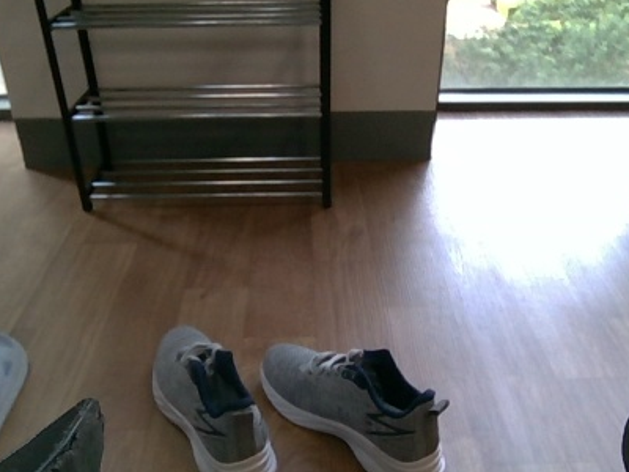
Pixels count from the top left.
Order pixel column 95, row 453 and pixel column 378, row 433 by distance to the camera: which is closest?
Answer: Pretty sure it's pixel column 95, row 453.
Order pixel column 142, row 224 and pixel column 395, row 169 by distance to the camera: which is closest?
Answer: Pretty sure it's pixel column 142, row 224.
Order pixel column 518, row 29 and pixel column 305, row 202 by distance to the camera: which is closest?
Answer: Pretty sure it's pixel column 305, row 202.
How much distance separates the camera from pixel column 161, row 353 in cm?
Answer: About 82cm from the camera.
